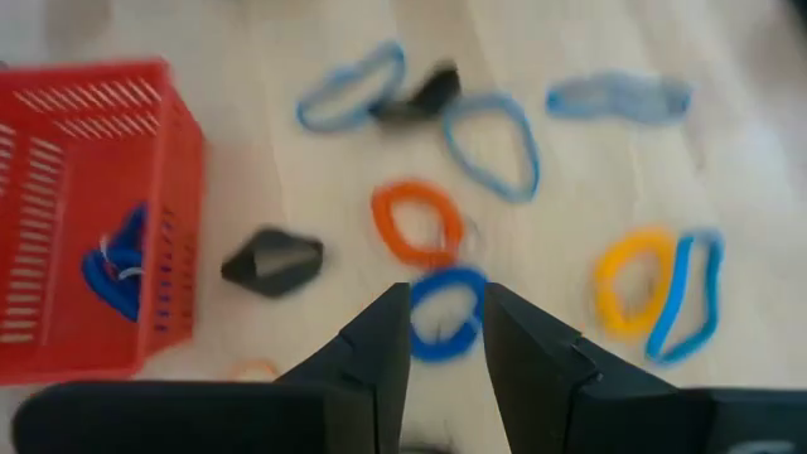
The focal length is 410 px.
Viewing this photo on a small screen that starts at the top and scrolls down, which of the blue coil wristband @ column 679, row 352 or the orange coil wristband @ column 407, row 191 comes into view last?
the blue coil wristband
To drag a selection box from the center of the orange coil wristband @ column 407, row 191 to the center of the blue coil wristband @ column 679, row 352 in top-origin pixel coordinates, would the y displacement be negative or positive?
positive
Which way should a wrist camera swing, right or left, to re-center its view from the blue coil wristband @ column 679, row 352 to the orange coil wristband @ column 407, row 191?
left
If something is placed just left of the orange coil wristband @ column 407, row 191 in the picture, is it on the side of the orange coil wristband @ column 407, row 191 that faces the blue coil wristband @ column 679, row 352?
no
